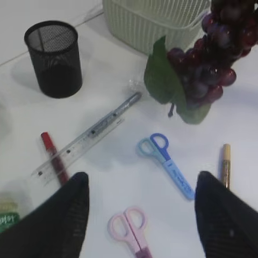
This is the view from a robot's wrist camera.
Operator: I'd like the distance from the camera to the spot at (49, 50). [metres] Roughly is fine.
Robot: 0.48 m
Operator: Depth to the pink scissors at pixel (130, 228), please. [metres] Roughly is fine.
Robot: 0.36 m
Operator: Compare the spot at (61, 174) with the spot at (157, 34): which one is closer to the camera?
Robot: the spot at (61, 174)
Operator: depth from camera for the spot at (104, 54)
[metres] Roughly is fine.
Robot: 0.57 m
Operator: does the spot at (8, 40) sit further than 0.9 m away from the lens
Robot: nope
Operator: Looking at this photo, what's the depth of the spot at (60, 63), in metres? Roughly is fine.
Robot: 0.43 m
